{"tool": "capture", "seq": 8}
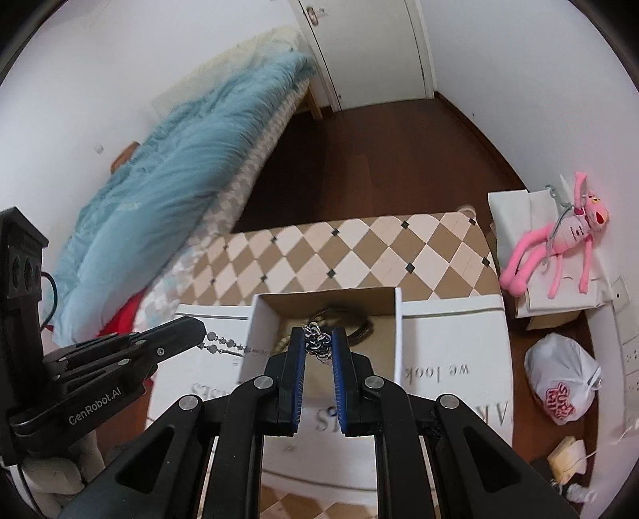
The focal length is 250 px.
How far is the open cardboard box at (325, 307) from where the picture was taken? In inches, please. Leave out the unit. 12.2
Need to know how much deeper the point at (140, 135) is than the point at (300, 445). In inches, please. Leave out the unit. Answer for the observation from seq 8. 61.4
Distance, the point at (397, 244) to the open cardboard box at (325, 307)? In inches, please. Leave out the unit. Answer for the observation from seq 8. 6.2
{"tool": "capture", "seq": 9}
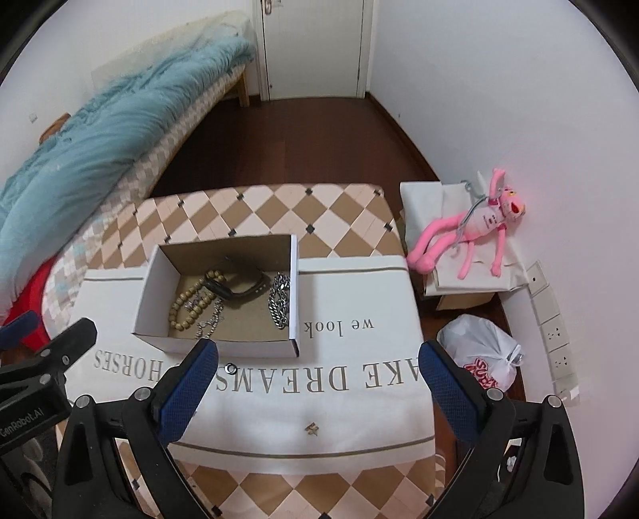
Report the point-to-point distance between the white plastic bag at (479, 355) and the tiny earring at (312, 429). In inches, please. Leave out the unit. 21.3
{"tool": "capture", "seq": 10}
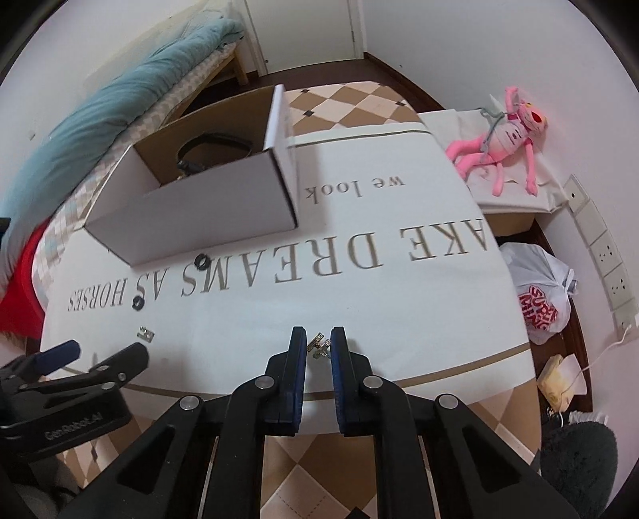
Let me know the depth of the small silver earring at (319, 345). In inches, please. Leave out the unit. 5.4
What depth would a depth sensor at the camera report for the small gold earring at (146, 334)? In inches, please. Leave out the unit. 6.2
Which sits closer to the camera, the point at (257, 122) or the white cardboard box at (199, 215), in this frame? white cardboard box at (199, 215)
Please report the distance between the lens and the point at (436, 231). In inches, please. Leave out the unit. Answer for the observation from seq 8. 14.1
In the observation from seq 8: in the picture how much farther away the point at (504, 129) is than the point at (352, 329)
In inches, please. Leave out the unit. 17.7
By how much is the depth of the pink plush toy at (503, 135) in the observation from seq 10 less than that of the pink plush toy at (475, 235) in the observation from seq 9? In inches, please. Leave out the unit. 8.2
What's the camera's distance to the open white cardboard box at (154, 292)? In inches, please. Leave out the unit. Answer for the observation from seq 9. 9.8
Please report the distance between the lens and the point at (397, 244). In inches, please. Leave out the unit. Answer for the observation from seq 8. 14.5
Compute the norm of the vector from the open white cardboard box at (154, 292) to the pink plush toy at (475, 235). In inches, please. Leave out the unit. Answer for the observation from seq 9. 32.0
